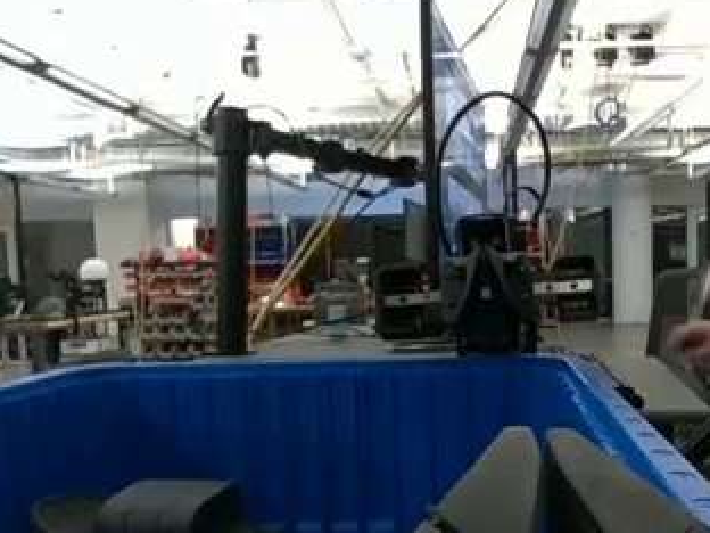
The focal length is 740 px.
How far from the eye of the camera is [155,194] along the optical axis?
542.7 cm

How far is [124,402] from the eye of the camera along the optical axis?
65.6cm

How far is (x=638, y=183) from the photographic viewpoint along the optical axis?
476.7 cm

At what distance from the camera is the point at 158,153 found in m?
5.438

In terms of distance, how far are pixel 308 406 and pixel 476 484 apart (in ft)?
1.828

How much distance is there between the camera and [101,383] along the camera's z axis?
654 mm

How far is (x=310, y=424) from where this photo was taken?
0.628 metres

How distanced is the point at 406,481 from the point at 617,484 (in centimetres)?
55.7

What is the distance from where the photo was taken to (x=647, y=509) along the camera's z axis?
0.234ft

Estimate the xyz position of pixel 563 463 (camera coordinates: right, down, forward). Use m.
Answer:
(0.025, 0.024, 0.086)

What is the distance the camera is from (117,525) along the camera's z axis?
1.724 feet

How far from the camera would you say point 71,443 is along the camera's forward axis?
0.630 m

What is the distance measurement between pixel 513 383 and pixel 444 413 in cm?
6.2

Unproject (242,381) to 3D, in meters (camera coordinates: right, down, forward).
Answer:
(-0.093, 0.098, 0.638)

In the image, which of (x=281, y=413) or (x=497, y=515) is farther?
(x=281, y=413)

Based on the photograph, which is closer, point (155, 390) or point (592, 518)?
point (592, 518)

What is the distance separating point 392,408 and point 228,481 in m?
0.141

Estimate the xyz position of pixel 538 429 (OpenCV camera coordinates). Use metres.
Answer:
(0.142, 0.126, 0.551)

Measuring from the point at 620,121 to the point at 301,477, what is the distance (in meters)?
4.770

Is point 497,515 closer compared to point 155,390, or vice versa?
point 497,515

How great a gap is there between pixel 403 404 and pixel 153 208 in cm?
504.1
